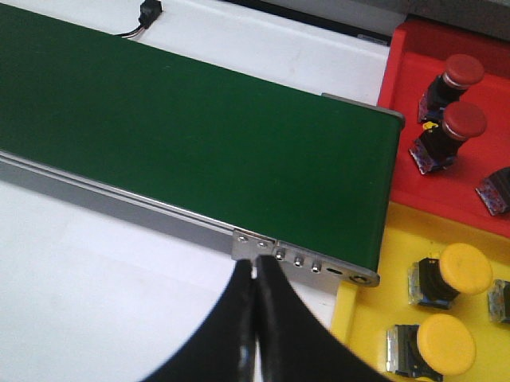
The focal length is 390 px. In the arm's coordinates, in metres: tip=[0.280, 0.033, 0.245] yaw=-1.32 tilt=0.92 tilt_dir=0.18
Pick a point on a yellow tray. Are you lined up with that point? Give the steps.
Yellow tray: at (413, 227)
Where the gripper would land if lowered vertically: (237, 376)
Offset right in the image ≈ 0.163 m
Offset up in the image ≈ 0.122 m
Image right, in the arm's axes = (cos(yaw), sin(yaw)) = (cos(-1.32), sin(-1.32)) = (0.248, -0.969)
Image up, in the arm's axes = (-sin(yaw), cos(yaw)) = (0.969, 0.248)
Move = offset right · image right + offset up · image up = 0.163 · (0.248, -0.969) + 0.122 · (0.969, 0.248) = (0.159, -0.128) m
Goal = tip + move = (0.280, 0.033) + (0.159, -0.128) = (0.439, -0.095) m
Length of the move = √(0.159² + (-0.128)²) = 0.204 m
Lined up (within 0.02 m)? 0.204 ≥ 0.02, so no
